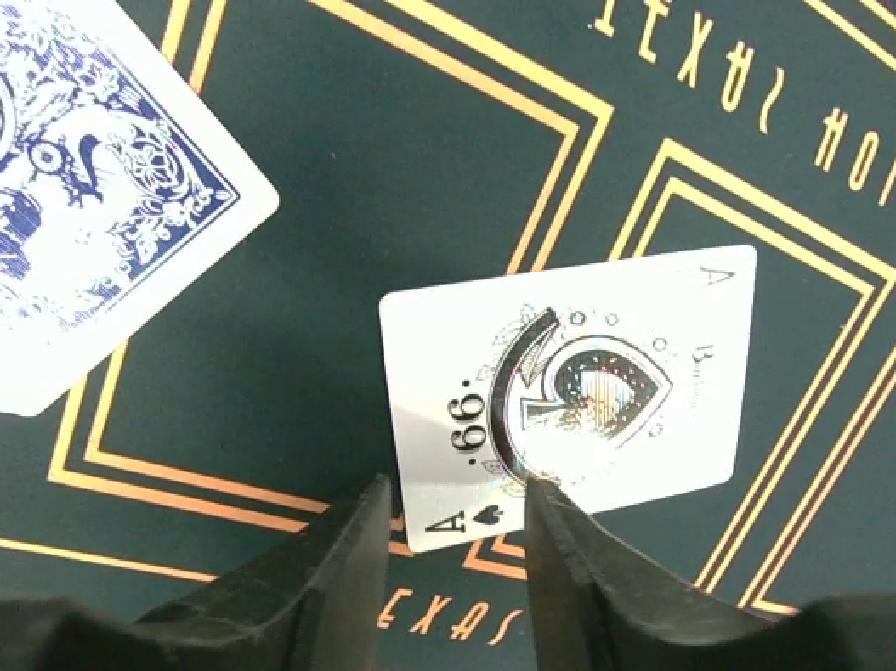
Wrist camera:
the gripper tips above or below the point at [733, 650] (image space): above
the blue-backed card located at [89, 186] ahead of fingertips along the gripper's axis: 1.8cm
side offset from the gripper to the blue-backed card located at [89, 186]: 6.1cm left
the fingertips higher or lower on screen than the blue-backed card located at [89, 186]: lower
